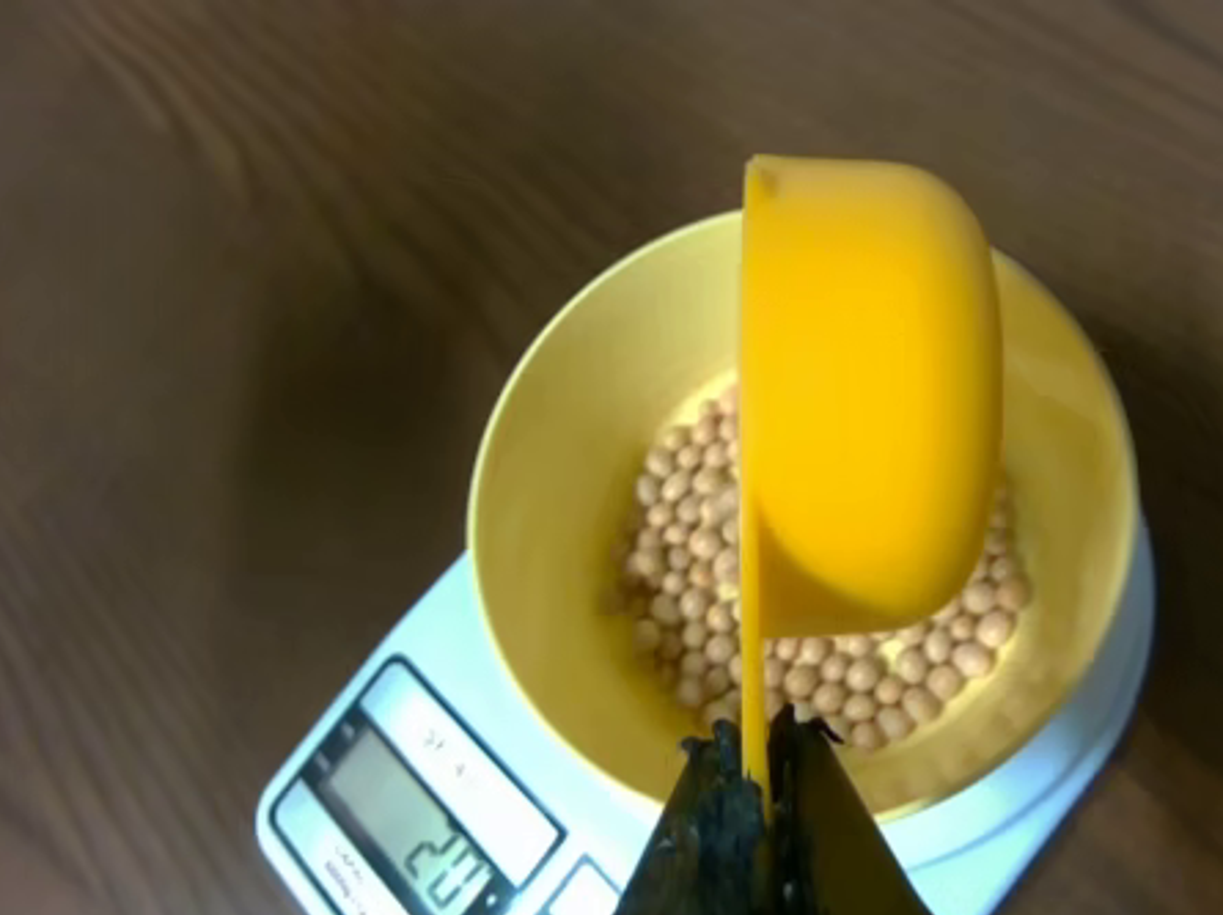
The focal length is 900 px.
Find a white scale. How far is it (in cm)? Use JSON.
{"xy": [452, 842], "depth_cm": 21.4}
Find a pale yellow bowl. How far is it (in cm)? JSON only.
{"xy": [627, 358], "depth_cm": 19.2}
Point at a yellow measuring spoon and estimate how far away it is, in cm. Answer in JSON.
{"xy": [867, 369], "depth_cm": 9.7}
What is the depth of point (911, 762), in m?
0.161
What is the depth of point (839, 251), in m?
0.100
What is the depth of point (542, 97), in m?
0.327
